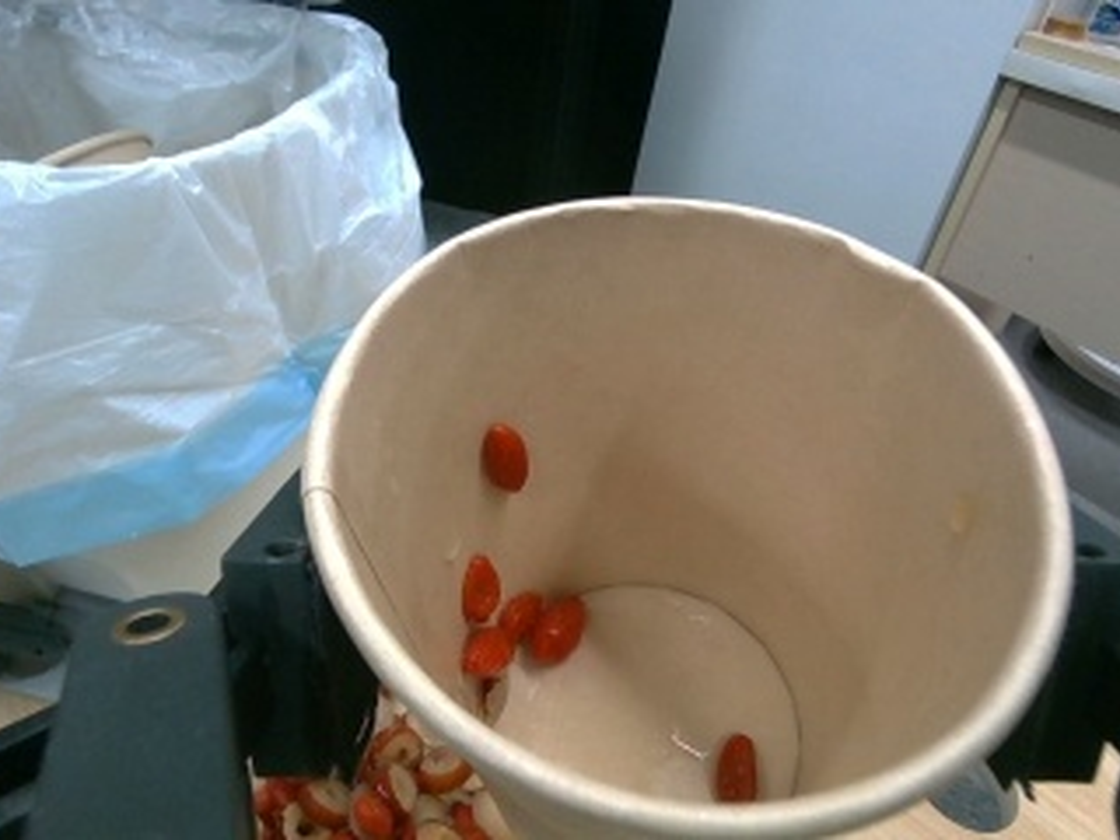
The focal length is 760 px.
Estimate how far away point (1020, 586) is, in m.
0.070
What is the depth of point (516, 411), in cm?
12.5
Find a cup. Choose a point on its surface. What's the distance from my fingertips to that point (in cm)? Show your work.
Where the fingertips would meet: pixel (635, 477), depth: about 11.2 cm
Cup: pixel (687, 509), depth: about 15.5 cm
Ahead = object depth - fingertip depth = 15.5 - 11.2 = 4.3 cm
Right of the fingertips: about 1.4 cm
Down from the fingertips: about 1.0 cm
Distance = sqrt(ahead^2 + right^2 + down^2) = sqrt(4.3^2 + 1.4^2 + 1.0^2) = 4.6 cm
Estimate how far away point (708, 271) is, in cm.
11.1
